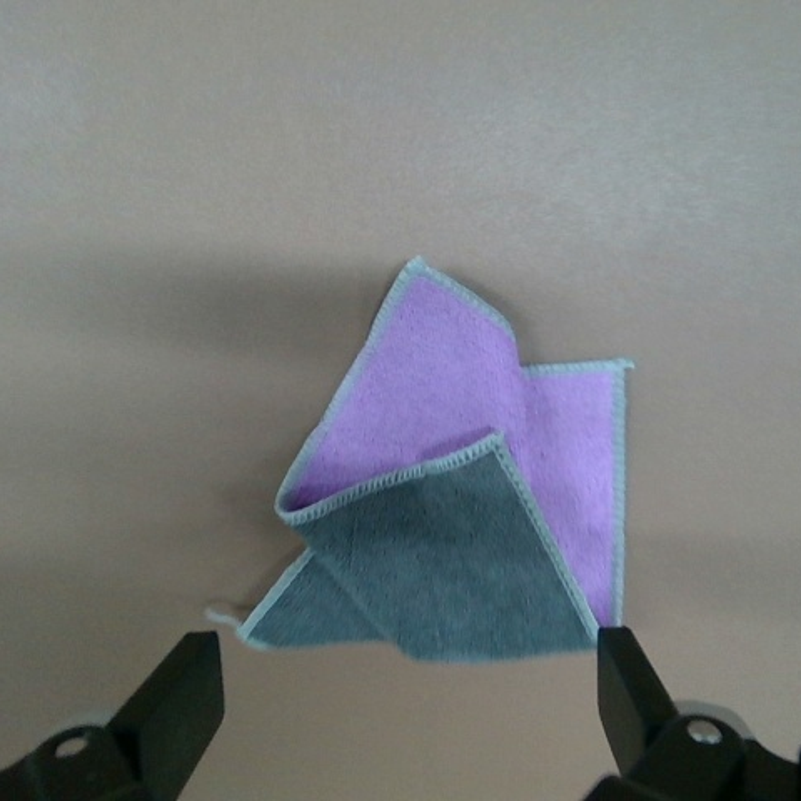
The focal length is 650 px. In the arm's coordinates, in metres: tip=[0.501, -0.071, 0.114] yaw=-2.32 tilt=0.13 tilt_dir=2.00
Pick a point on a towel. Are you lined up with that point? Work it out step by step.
Towel: at (453, 496)
Going straight down, the gripper lands at: (437, 490)
Error right in the picture ≈ 0.006 m
Error up in the picture ≈ -0.002 m
Picture right, in the arm's axes = (cos(yaw), sin(yaw)) = (cos(-2.32), sin(-2.32)) = (-0.681, -0.732)
Picture up, in the arm's axes = (-sin(yaw), cos(yaw)) = (0.732, -0.681)
Move = error right × picture right + error up × picture up = 0.006 × (-0.681, -0.732) + (-0.002) × (0.732, -0.681) = (-0.006, -0.003) m
New position = tip + move = (0.501, -0.071) + (-0.006, -0.003) = (0.495, -0.074) m
Length of the move = √((-0.006)² + (-0.003)²) = 0.007 m
Lined up (within 0.02 m)? 0.007 < 0.02, so yes
